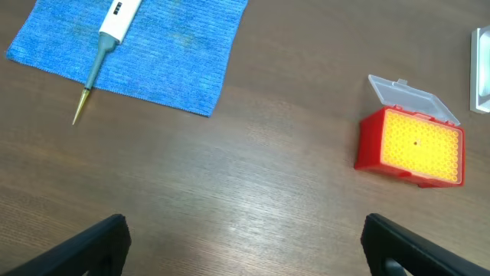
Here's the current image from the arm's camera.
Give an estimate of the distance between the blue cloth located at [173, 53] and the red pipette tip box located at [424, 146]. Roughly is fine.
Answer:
The distance is about 15 inches.
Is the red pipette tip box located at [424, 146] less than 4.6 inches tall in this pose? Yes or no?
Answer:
yes
